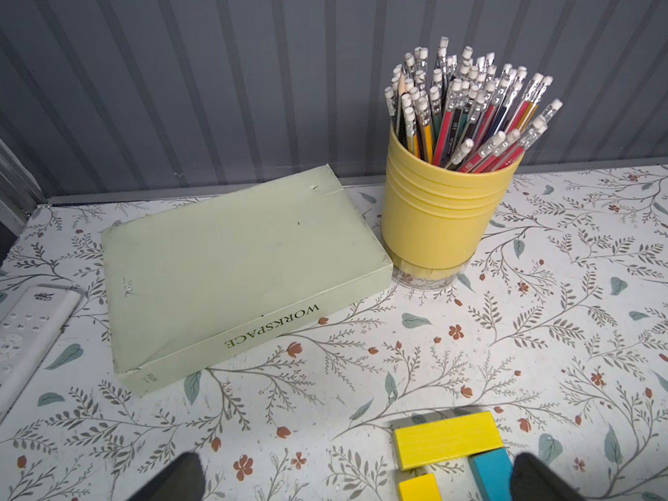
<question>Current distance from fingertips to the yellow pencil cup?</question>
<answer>23.0cm.</answer>
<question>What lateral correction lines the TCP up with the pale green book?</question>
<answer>Left 12.5cm.</answer>
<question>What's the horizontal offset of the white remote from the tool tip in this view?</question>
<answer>Left 32.5cm.</answer>
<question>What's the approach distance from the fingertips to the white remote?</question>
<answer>17.6cm.</answer>
